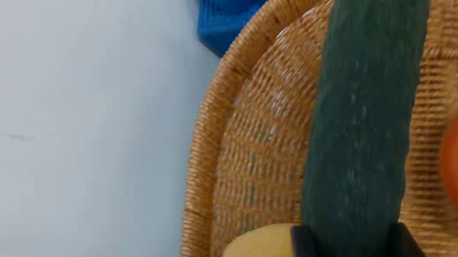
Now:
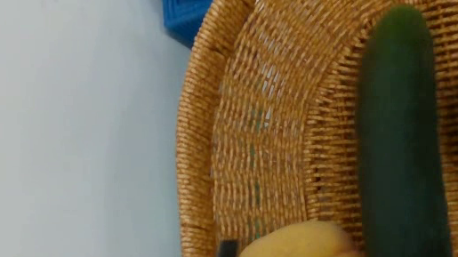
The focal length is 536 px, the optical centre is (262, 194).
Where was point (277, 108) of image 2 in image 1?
[280, 125]
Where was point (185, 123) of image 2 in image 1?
[201, 127]
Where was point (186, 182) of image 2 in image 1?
[194, 175]
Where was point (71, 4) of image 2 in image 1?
[119, 3]
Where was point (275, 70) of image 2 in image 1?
[284, 94]
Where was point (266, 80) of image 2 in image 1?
[275, 101]
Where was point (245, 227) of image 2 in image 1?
[237, 220]
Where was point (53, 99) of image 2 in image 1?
[91, 83]
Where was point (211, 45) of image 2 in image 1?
[233, 67]
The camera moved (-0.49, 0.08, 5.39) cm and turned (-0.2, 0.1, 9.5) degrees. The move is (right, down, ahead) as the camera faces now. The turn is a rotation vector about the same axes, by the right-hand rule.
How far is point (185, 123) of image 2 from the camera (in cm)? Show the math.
In image 1: (201, 127)
Lens distortion: small
Without the rotation = (201, 127) rotated by (0.2, -0.1, -9.5) degrees = (190, 136)
Parallax in y = 136 - 123 = 13 px
Pixels from centre = 136 - 194 = -58 px
Depth = (focal length * move down - pixels from centre * move ahead) / parallax = (536 * 0.08 - (-58) * 5.39) / 13 = (42.88 - (-312.62)) / 13 = 355.5 / 13 = 27.3 cm
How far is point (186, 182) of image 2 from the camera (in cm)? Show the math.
In image 1: (194, 175)
Lens distortion: small
Without the rotation = (194, 175) rotated by (0.2, -0.1, -9.5) degrees = (191, 185)
Parallax in x = 191 - 186 = 5 px, too small to triangulate
Depth by eye: about 27.7 cm
